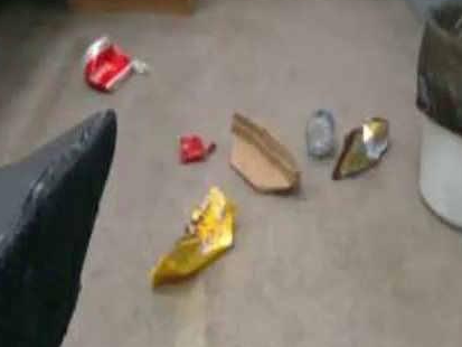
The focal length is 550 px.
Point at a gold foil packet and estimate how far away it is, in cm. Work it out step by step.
Pixel: (207, 238)
Edge pixels: (175, 281), (230, 203)
Size in the image = sqrt((230 - 175)^2 + (281 - 203)^2) = 95 px
Physical size: about 14.3 cm
Depth = focal length * physical size / size in the image = 550 * 14.3 / 95 = 82.8 cm
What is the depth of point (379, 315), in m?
0.80
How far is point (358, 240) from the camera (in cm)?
93.1
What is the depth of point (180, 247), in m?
0.81
